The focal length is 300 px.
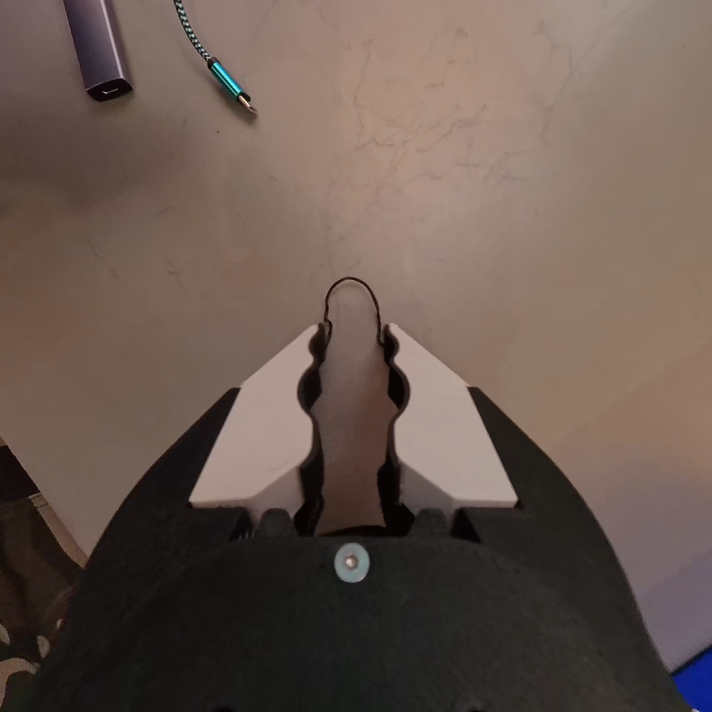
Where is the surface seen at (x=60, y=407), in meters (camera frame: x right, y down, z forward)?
(-0.155, 0.027, 0.156)

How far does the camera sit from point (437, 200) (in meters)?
0.16

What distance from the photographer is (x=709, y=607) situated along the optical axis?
0.15m

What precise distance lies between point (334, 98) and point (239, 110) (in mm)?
51

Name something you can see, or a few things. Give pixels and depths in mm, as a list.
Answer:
- grey hub (101,50): 151 mm
- grey-brown worktop (462,192): 156 mm

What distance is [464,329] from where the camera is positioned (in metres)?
0.15

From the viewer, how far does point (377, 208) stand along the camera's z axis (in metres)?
0.16

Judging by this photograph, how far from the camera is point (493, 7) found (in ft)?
0.52

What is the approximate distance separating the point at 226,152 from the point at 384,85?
0.297 ft

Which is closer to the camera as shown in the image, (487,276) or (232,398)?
(232,398)

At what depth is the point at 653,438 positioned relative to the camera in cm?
15.2

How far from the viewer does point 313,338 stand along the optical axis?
12.0 cm

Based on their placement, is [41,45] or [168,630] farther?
[41,45]

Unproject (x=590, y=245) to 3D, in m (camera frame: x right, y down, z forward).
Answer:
(0.122, -0.057, 0.155)

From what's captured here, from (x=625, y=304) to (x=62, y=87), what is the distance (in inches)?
12.48

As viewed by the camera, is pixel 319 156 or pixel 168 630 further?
pixel 319 156

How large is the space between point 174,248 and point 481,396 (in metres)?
0.17

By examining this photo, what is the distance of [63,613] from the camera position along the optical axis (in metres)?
0.18
